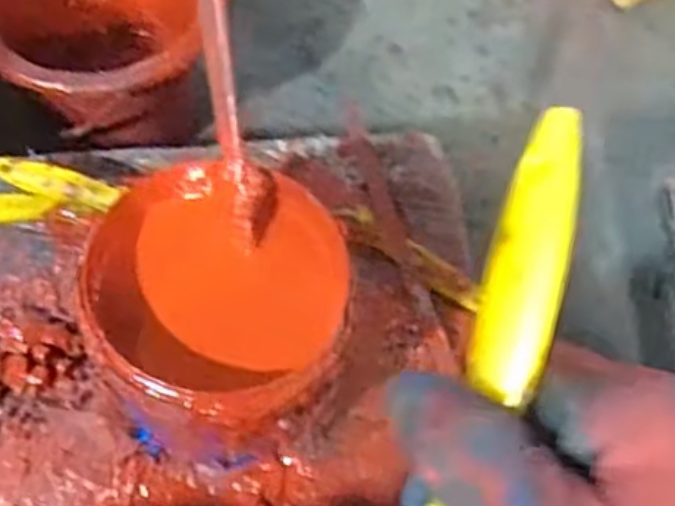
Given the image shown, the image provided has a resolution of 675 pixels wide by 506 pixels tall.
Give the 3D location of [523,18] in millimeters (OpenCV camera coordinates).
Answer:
(193, -244, 1040)

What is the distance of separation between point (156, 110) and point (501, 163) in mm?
345

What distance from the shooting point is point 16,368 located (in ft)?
1.925

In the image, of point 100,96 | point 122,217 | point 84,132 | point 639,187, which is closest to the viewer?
point 122,217

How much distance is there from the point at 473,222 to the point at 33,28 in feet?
1.527

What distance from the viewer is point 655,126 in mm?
981

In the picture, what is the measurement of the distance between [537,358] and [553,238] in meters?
0.031

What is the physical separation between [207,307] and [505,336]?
30.2 centimetres

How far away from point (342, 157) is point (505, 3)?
0.433 m

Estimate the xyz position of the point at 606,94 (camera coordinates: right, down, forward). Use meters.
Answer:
(0.272, -0.158, 1.005)

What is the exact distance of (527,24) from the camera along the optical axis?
3.399ft

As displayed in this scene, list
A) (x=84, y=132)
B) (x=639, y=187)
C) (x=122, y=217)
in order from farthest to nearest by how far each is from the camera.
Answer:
(x=639, y=187)
(x=84, y=132)
(x=122, y=217)

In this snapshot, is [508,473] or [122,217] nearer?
[508,473]

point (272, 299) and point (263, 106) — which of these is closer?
point (272, 299)

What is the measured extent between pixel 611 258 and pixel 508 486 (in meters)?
0.708

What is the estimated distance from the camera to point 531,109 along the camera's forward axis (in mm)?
996

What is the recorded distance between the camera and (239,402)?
462 millimetres

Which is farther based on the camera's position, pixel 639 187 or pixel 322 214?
pixel 639 187

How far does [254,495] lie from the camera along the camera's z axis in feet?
1.861

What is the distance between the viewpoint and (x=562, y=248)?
0.797 feet

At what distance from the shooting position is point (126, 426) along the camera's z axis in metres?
0.570

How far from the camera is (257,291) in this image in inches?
20.86

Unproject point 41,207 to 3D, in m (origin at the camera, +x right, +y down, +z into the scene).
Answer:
(-0.209, -0.032, 0.652)
